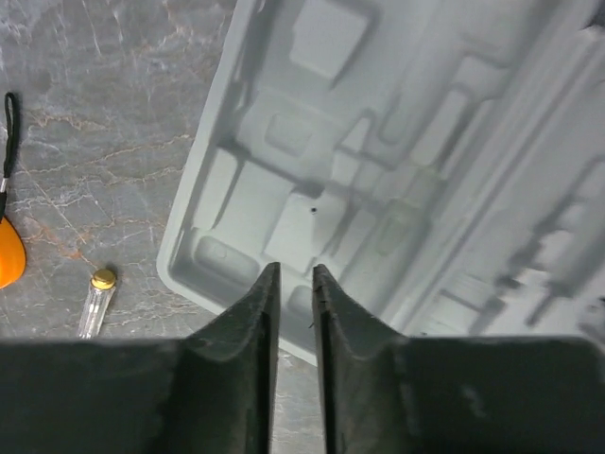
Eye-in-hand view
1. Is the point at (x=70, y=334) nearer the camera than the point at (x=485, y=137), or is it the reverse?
point at (x=485, y=137)
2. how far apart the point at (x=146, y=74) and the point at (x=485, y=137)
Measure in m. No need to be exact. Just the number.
0.17
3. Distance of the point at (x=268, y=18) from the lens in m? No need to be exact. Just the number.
0.17
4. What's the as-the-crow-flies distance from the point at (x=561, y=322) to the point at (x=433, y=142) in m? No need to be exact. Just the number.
0.11
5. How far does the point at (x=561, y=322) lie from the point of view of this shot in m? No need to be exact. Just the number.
0.19
